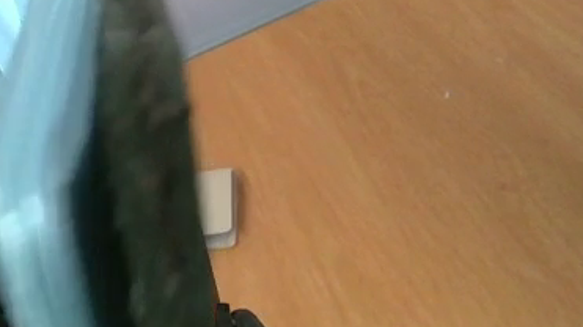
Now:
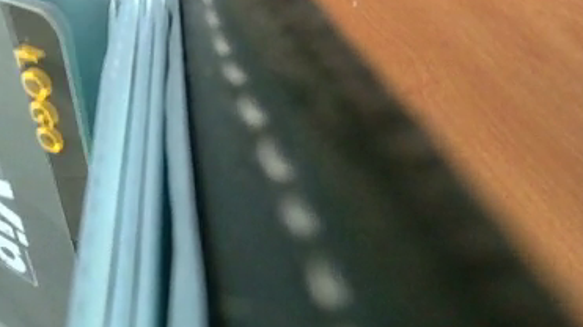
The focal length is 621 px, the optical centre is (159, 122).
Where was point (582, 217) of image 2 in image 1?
out of view
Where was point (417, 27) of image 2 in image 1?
[513, 122]
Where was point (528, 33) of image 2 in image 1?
out of view
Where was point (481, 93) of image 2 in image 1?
out of view
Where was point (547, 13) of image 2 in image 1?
out of view
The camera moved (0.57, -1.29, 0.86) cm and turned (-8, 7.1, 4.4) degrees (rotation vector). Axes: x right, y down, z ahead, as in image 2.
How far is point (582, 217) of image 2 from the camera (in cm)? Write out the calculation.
In image 1: out of view, so can't triangulate
Depth: about 41.4 cm
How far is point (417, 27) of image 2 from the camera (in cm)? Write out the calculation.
In image 1: (513, 122)
Lens distortion: small
Without the rotation = (513, 122) rotated by (8, -7.1, -4.4) degrees = (417, 14)
Shift in y = 14 - 27 = -13 px
Pixels from centre = 14 - 122 = -108 px
Depth = (focal length * move down - pixels from centre * move ahead) / shift = (621 * (-1.29) - (-108) * 0.86) / (-13) = (-801.09 - (-92.88)) / (-13) = -708.21 / (-13) = 54.5 cm
